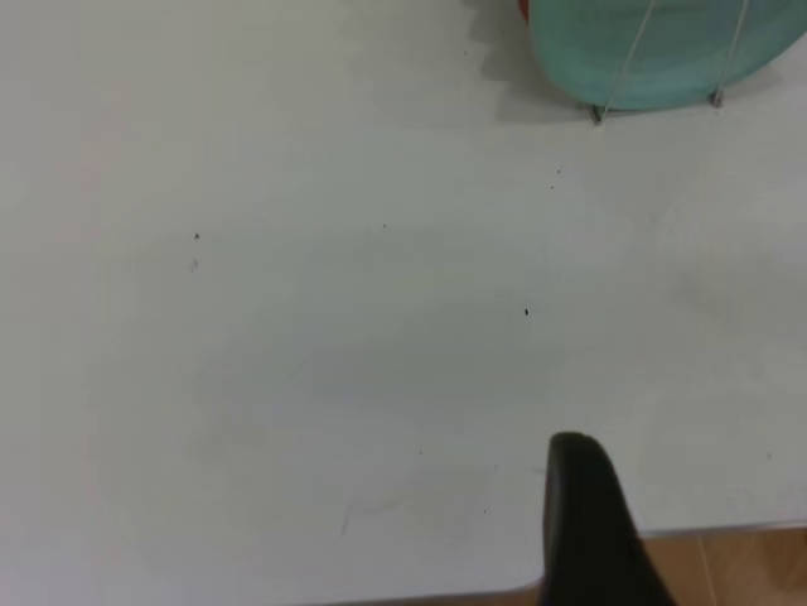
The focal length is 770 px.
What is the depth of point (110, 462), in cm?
43.8
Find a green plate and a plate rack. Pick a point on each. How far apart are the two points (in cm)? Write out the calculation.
Green plate: at (656, 51), depth ≈ 49.2 cm
Plate rack: at (597, 114), depth ≈ 53.4 cm
Offset across the image ≈ 3.9 cm
Depth offset = 53.4 - 49.2 = 4.2 cm
Distance = sqrt(offset across the image^2 + depth offset^2) = sqrt(3.9^2 + 4.2^2) = 5.7 cm
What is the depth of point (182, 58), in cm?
57.1
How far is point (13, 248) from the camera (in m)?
0.504
